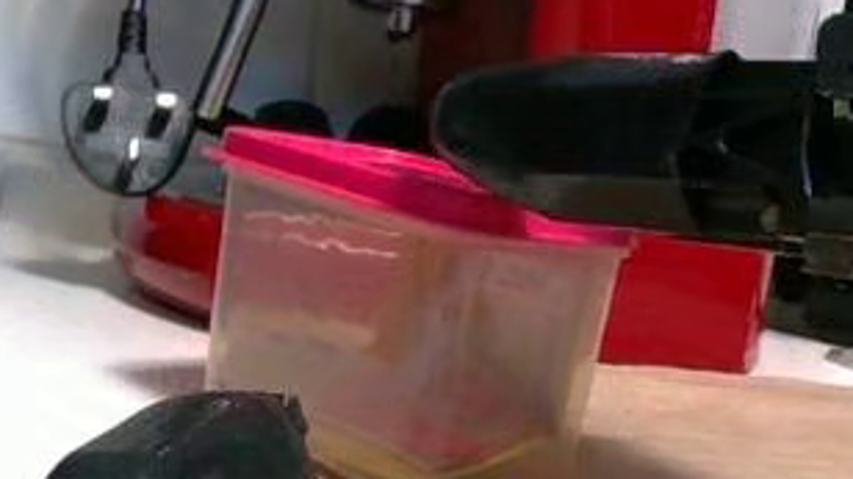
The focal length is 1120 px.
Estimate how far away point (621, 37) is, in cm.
41.8
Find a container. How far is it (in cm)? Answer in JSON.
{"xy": [416, 305], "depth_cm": 23.8}
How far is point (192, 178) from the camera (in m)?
0.434
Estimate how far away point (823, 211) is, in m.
0.168
